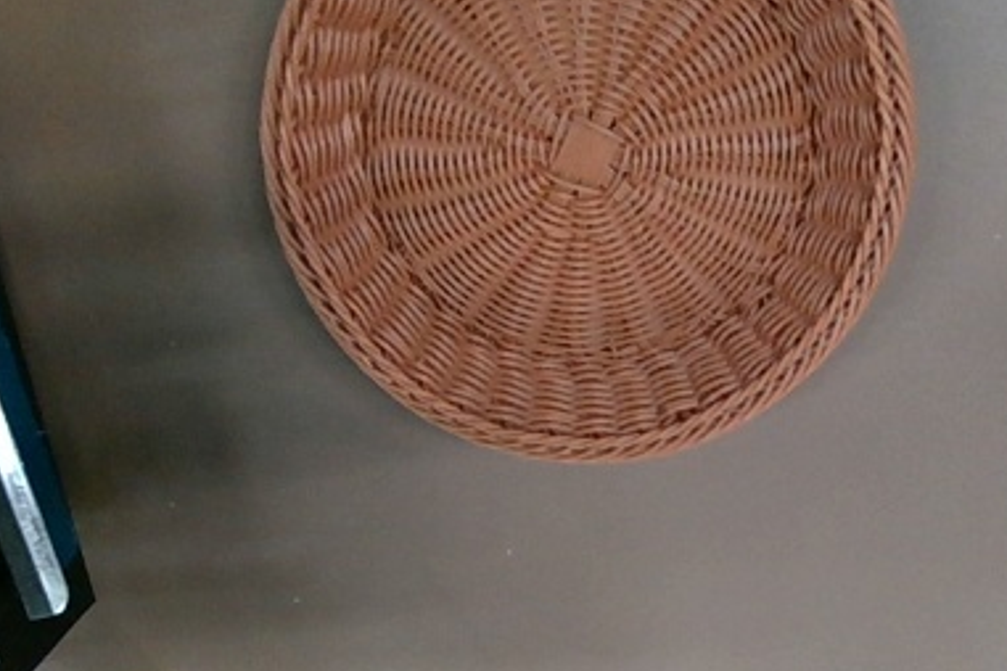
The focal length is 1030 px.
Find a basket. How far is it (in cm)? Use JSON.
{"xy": [590, 141], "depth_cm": 49.6}
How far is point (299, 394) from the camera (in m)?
0.57
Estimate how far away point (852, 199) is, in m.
0.48
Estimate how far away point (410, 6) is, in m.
0.48
